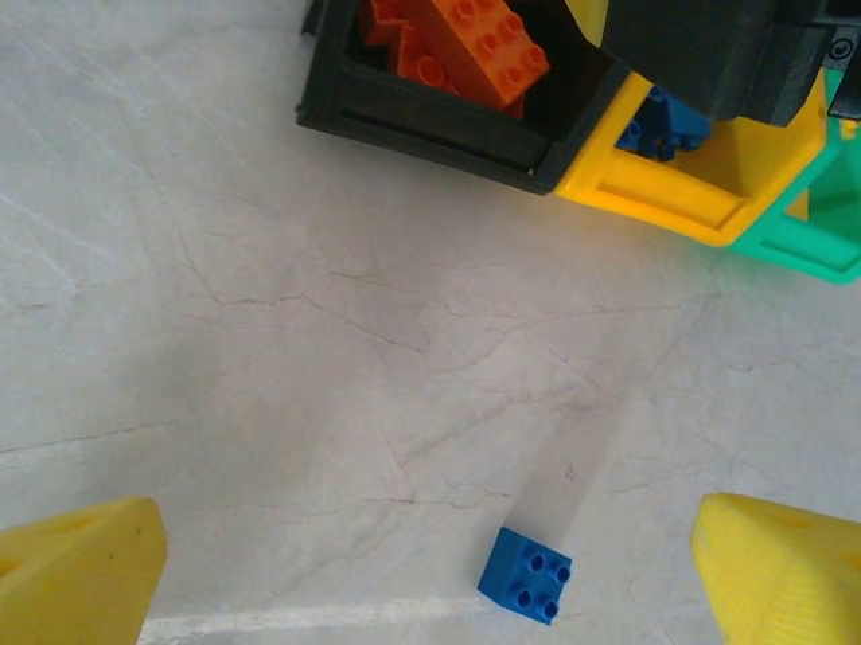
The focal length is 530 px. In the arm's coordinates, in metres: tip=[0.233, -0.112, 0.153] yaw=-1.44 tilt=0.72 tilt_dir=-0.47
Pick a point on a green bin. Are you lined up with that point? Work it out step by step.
Green bin: at (807, 249)
Going straight down, the gripper lands at: (276, 448)
Gap right in the image ≈ 0.297 m
Gap up in the image ≈ 0.103 m
Image right, in the arm's axes = (cos(yaw), sin(yaw)) = (cos(-1.44), sin(-1.44)) = (0.130, -0.991)
Image up, in the arm's axes = (-sin(yaw), cos(yaw)) = (0.991, 0.130)
Move = gap right × image right + gap up × image up = 0.297 × (0.130, -0.991) + 0.103 × (0.991, 0.130) = (0.141, -0.281) m
Target = tip + move = (0.233, -0.112) + (0.141, -0.281) = (0.374, -0.393) m
Distance to move = √(0.141² + (-0.281)²) = 0.314 m
Lined up (within 0.02 m)? 0.314 ≥ 0.02, so no
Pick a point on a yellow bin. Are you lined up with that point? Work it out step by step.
Yellow bin: at (673, 202)
Going straight down, the gripper lands at: (276, 448)
Gap right in the image ≈ 0.184 m
Gap up in the image ≈ 0.115 m
Image right, in the arm's axes = (cos(yaw), sin(yaw)) = (cos(-1.44), sin(-1.44)) = (0.130, -0.991)
Image up, in the arm's axes = (-sin(yaw), cos(yaw)) = (0.991, 0.130)
Move = gap right × image right + gap up × image up = 0.184 × (0.130, -0.991) + 0.115 × (0.991, 0.130) = (0.138, -0.167) m
Target = tip + move = (0.233, -0.112) + (0.138, -0.167) = (0.371, -0.279) m
Distance to move = √(0.138² + (-0.167)²) = 0.217 m
Lined up (within 0.02 m)? 0.217 ≥ 0.02, so no
